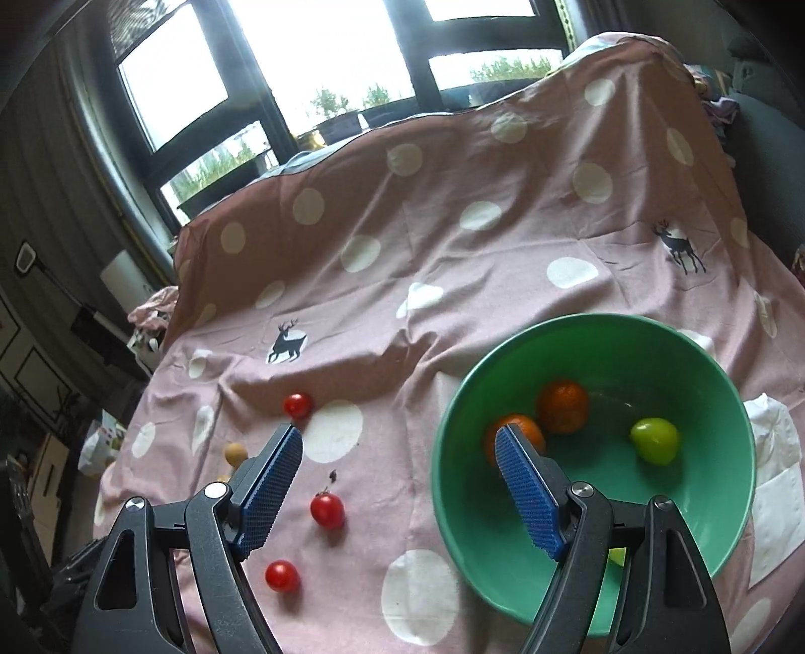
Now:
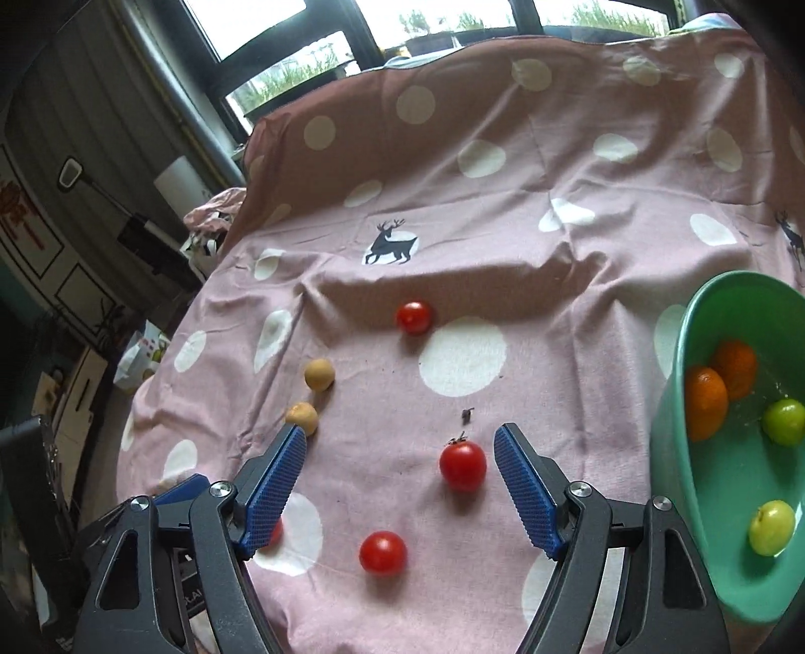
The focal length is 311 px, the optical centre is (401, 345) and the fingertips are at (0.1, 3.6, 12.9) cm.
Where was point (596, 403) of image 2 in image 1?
[422, 457]
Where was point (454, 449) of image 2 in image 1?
[316, 500]
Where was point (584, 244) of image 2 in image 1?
[424, 325]
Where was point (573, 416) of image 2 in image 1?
[406, 469]
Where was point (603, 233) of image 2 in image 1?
[450, 307]
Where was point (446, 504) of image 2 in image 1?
[323, 539]
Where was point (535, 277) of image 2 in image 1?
[380, 363]
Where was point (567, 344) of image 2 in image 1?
[402, 414]
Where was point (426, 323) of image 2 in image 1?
[306, 409]
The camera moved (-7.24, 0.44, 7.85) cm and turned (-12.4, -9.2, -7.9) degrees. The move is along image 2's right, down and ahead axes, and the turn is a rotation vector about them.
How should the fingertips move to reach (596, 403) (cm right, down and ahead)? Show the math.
Same point in image 1: (422, 457)
Lens distortion: too large to triangulate
Depth by eye ≈ 15.8 cm
Right of the camera ≈ 11.7 cm
Down from the camera ≈ 3.5 cm
Offset = (right, down, depth) − fingertips = (11.7, 3.5, 15.8) − (0.1, 3.6, 12.9) = (11.6, -0.1, 2.9) cm
Between the fingers? no
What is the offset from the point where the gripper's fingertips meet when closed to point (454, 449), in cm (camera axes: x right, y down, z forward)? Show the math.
Same point in image 1: (316, 500)
Lens distortion: too large to triangulate
Depth by eye ≈ 16.8 cm
Right of the camera ≈ 3.0 cm
Down from the camera ≈ 6.0 cm
Offset = (right, down, depth) − fingertips = (3.0, 6.0, 16.8) − (0.1, 3.6, 12.9) = (2.9, 2.4, 3.9) cm
Between the fingers? no
